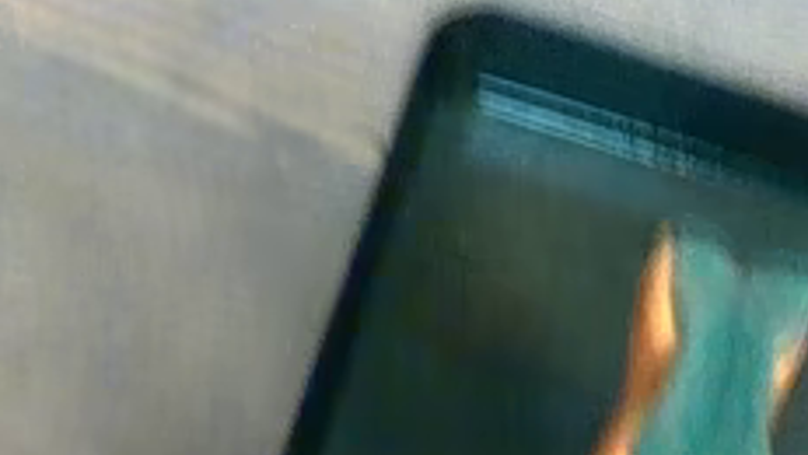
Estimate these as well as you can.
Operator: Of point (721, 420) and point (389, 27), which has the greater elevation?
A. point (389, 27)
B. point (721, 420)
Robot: B.
